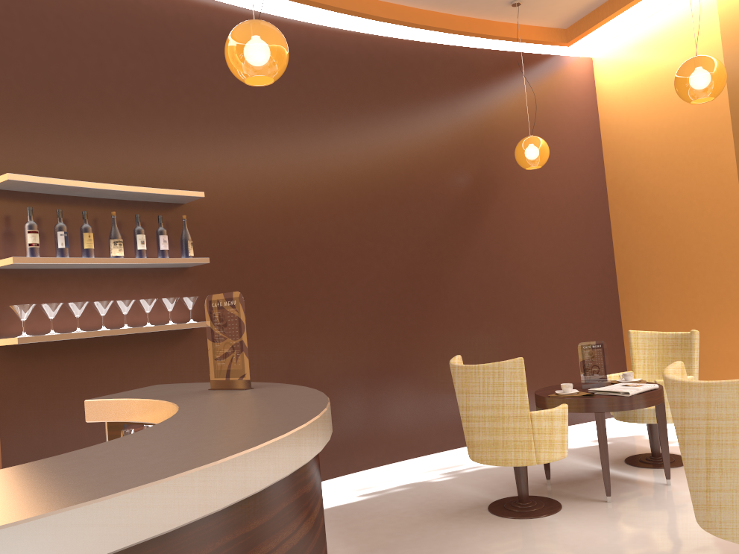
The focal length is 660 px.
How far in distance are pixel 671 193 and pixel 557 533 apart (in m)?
3.57

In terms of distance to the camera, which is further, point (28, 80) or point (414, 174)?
point (414, 174)

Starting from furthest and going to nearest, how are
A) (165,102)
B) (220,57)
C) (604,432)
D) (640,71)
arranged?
(640,71)
(220,57)
(165,102)
(604,432)

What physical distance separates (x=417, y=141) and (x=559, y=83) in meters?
1.83

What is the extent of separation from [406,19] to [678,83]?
252cm

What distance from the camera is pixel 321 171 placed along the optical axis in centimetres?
540

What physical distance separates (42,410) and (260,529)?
273cm

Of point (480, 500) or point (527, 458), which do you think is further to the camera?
point (480, 500)

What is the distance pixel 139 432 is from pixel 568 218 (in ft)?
18.1

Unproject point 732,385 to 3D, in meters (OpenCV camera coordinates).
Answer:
(1.37, 0.41, 2.48)

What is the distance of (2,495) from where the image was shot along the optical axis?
1236 millimetres

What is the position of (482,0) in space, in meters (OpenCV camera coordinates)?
(0.99, -2.43, 5.79)

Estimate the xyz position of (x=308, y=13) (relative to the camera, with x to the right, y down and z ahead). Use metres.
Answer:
(-0.51, -2.18, 5.46)

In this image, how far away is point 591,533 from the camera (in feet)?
12.4

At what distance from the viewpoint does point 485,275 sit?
242 inches

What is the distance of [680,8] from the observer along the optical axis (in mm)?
5799

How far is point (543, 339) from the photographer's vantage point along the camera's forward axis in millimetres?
6359

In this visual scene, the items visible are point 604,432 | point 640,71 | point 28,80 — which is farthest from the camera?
point 640,71

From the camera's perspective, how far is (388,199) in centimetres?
573

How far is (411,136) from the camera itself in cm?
592

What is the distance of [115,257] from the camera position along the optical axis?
4.05 meters

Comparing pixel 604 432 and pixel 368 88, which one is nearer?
pixel 604 432

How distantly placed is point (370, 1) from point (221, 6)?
130 centimetres
